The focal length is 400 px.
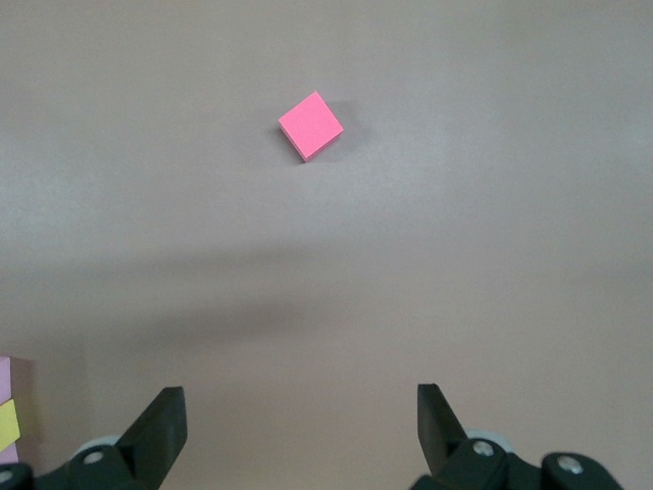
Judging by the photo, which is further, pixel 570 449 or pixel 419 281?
pixel 570 449

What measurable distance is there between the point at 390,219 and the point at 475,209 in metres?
0.125

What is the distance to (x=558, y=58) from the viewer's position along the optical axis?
549mm

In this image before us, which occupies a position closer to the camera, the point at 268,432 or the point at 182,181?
the point at 182,181

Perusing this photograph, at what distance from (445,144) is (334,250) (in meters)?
0.218

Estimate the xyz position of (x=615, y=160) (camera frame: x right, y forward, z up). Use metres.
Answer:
(0.416, 0.568, 0.125)

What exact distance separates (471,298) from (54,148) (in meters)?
0.629

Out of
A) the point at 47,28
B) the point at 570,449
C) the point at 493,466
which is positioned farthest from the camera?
the point at 570,449

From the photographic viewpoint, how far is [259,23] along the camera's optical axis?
1.741 ft

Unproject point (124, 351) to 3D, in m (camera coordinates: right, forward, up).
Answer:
(-0.299, 0.574, -0.154)

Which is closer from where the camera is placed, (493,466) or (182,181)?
(493,466)

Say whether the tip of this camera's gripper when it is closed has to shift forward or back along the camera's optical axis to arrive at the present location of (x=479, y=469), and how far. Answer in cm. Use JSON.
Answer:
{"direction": "back", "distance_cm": 6.8}

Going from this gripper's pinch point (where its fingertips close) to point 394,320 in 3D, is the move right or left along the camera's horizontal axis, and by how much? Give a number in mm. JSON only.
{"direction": "right", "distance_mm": 107}

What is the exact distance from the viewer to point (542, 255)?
0.580 m

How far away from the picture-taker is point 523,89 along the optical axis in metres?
0.553

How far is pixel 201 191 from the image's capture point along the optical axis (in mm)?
553

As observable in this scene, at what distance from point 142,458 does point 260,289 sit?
18.05 inches

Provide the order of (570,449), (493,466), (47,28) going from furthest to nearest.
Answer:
(570,449) > (47,28) > (493,466)

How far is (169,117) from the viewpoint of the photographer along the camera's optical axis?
0.540 metres

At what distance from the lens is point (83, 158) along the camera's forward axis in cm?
54.2

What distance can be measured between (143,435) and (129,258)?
19.80 inches

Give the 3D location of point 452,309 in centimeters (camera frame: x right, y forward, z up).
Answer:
(18.3, 58.4, -9.4)

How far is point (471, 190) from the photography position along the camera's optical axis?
566mm

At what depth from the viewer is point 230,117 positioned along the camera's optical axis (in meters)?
0.543

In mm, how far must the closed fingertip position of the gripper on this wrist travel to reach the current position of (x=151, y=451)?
62

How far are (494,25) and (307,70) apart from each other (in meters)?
0.267

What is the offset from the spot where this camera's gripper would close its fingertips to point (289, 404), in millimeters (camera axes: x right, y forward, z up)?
(-49, 428, -178)
